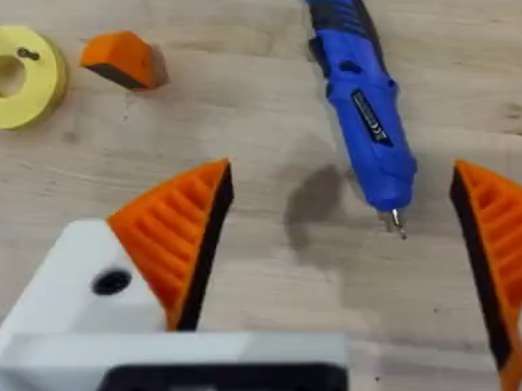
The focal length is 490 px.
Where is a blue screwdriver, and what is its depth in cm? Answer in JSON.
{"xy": [345, 48], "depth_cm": 38.1}
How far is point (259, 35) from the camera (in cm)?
42.3
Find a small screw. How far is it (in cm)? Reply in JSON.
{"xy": [24, 52], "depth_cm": 39.7}
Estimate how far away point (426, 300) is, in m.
0.398
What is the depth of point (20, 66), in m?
0.421
